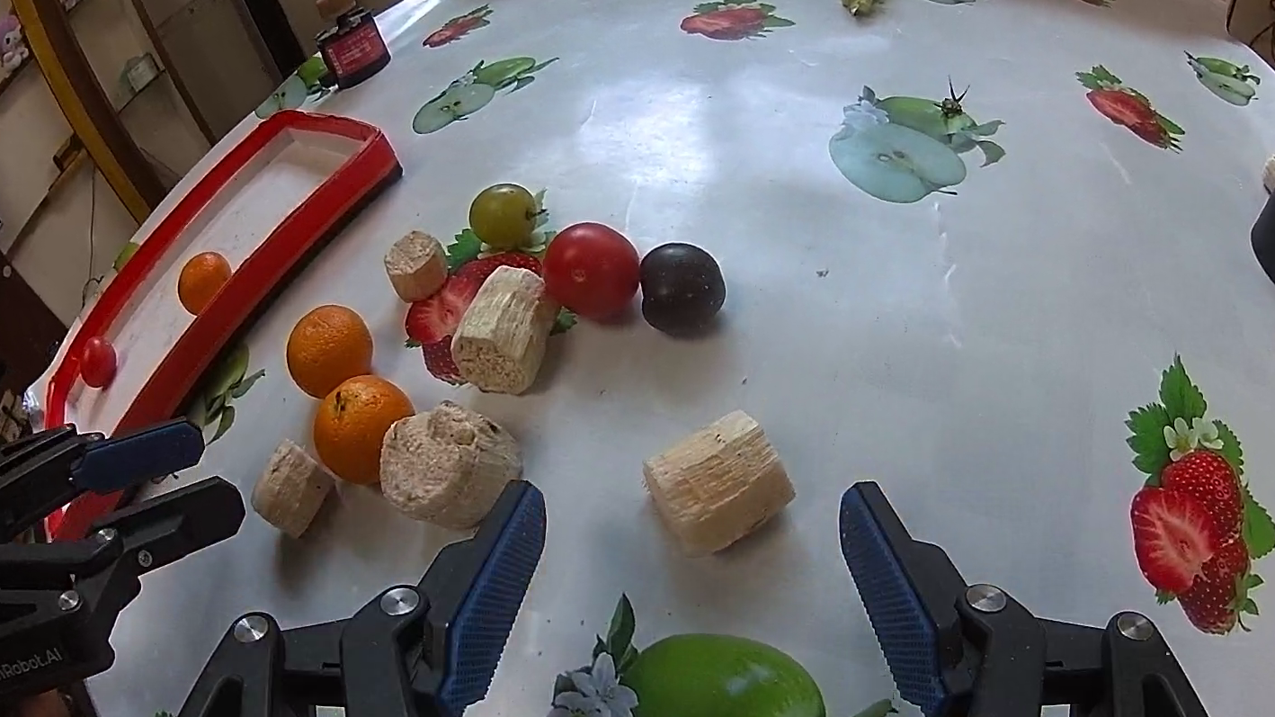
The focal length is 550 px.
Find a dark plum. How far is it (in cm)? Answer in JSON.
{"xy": [682, 288], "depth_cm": 16.4}
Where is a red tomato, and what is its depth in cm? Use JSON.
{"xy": [592, 271], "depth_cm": 16.5}
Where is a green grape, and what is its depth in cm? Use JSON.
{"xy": [502, 212], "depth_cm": 20.0}
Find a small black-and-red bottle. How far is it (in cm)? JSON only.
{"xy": [351, 47], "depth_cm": 36.1}
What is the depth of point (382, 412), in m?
0.147
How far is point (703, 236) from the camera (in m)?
0.203
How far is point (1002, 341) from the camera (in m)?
0.160
